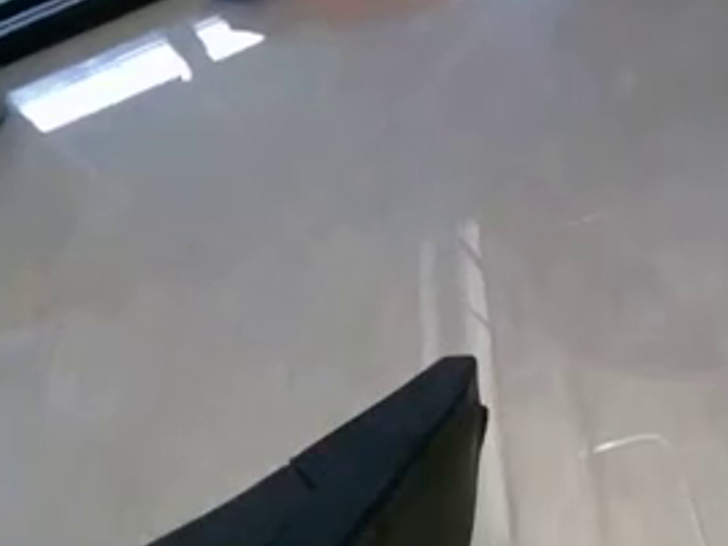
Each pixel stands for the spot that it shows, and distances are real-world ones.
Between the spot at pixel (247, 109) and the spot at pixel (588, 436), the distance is 24 centimeters.
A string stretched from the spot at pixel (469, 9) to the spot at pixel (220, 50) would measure 14 centimeters.
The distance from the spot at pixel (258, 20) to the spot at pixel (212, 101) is 6 centimeters.
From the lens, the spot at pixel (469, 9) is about 36 centimeters away.
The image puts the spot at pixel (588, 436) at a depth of 20 centimeters.
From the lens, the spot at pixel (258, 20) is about 45 centimeters away.
